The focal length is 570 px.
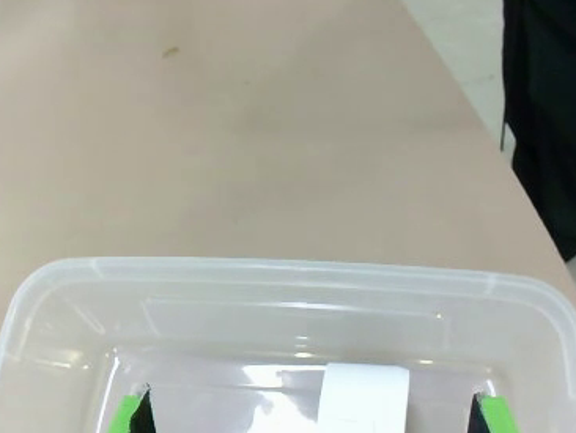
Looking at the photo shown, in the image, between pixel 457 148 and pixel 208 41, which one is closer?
pixel 457 148

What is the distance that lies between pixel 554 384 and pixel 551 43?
17.77 inches

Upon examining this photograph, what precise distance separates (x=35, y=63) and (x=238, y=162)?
29.8 centimetres

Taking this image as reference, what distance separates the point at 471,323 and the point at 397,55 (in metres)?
0.291

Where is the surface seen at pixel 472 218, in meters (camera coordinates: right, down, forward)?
(0.141, 0.000, 0.420)

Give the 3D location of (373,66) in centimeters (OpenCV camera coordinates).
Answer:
(7.9, -13.8, 51.2)

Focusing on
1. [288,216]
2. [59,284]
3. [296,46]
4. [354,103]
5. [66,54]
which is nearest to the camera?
[59,284]

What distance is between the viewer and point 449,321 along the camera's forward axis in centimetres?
32.1

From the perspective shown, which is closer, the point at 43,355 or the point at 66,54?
the point at 43,355

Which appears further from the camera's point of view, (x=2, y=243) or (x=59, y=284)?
(x=2, y=243)

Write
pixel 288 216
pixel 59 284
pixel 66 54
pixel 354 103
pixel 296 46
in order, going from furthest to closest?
1. pixel 66 54
2. pixel 296 46
3. pixel 354 103
4. pixel 288 216
5. pixel 59 284

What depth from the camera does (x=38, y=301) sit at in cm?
32.3

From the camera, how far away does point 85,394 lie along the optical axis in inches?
15.25

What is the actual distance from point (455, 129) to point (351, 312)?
0.703 feet

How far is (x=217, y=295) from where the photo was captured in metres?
0.331

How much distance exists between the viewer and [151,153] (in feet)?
1.619

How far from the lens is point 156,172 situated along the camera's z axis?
48.2 cm

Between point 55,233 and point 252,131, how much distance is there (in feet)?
0.628

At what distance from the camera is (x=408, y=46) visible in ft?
1.709

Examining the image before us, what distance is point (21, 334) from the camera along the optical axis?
31.3 centimetres

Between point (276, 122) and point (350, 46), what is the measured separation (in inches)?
4.44

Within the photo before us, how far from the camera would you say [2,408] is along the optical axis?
0.290 meters

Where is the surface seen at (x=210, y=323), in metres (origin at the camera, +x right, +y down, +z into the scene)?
(-0.050, 0.068, 0.360)
